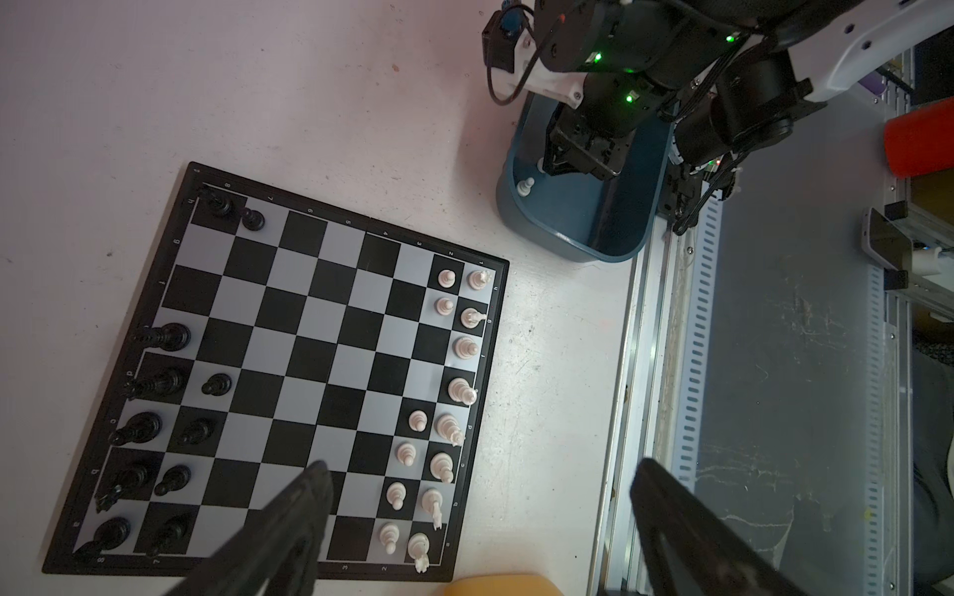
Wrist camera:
Turn the image a quarter turn counterclockwise. Which of the white pawn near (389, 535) or the white chessmen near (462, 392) would then be further left?
the white chessmen

With scissors working up from the picture's bottom, which of the white chessmen or the white pawn do they reach first?
the white pawn

Right or left: which direction should I push the black-and-silver checked chessboard near (303, 301) to widen its gap from the photo's centre line?
left

